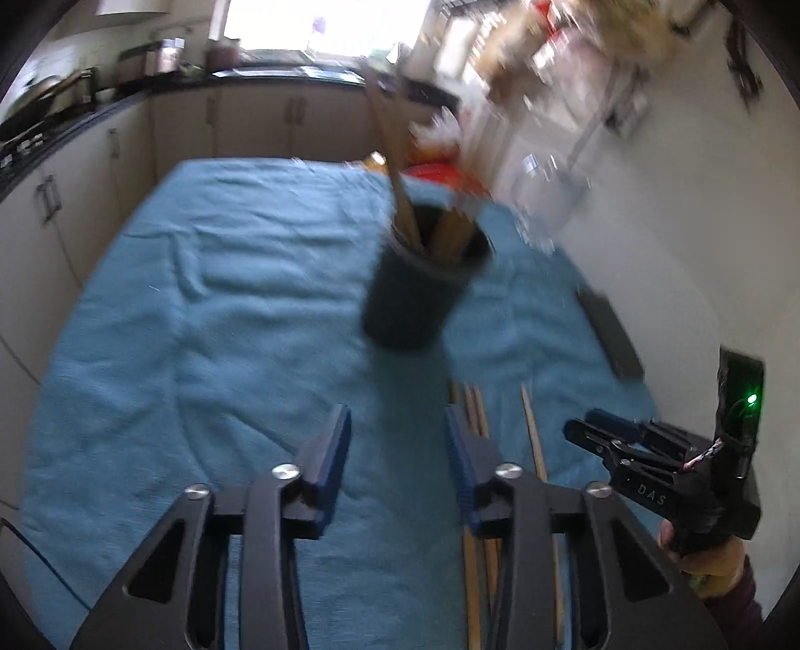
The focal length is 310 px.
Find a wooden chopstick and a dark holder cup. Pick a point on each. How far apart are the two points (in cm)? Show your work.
Wooden chopstick: at (526, 400), depth ~ 26.4 cm
Dark holder cup: at (412, 294), depth ~ 20.9 cm
Difference across the image ~ 14.1 cm
Depth difference = 26.4 - 20.9 = 5.5 cm
Straight-line distance = sqrt(difference across the image**2 + depth difference**2) = sqrt(14.1**2 + 5.5**2) = 15.1 cm
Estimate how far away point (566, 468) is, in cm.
22.8
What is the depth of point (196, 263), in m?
0.25
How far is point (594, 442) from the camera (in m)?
0.18
